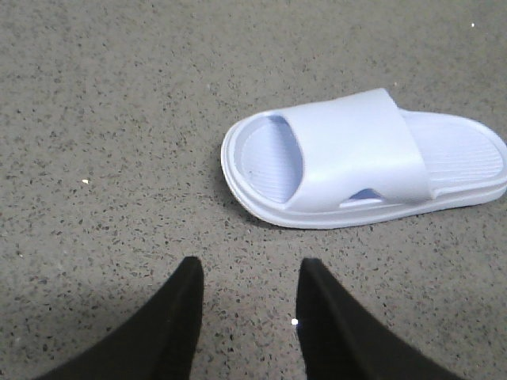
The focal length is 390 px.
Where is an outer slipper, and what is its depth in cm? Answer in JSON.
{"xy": [354, 160], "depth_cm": 24.7}
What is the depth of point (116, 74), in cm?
30.6
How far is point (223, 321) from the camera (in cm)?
22.4
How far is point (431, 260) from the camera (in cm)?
27.9
